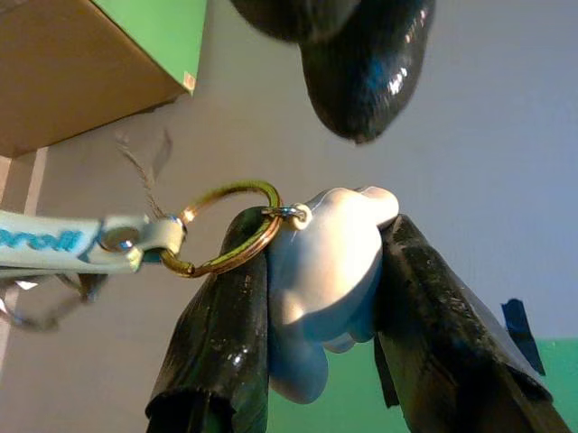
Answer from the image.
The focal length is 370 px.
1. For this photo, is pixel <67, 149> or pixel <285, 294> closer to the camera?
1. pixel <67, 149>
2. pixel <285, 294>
2
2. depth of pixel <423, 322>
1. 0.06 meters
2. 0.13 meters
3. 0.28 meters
1
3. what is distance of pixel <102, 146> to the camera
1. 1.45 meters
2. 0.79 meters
2
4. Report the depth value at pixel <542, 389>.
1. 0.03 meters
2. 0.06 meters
2
